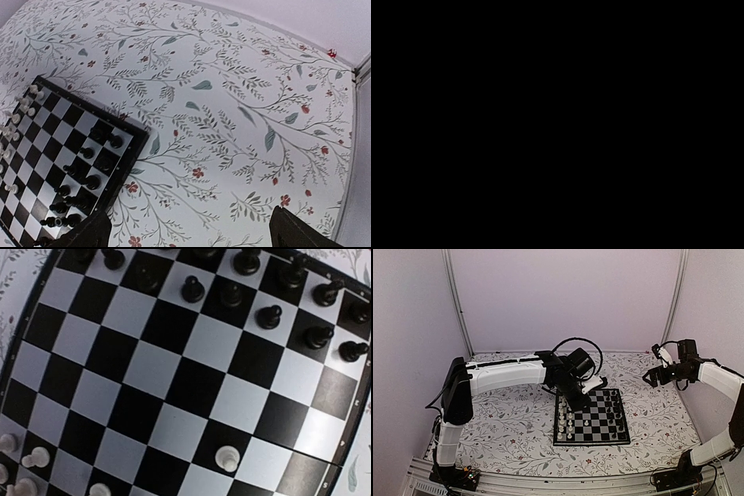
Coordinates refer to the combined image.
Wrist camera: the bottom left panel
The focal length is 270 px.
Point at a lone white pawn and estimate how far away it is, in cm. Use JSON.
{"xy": [226, 458], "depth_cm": 16.6}
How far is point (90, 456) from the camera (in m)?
0.176
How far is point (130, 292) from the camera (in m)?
0.181
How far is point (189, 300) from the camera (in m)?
0.176
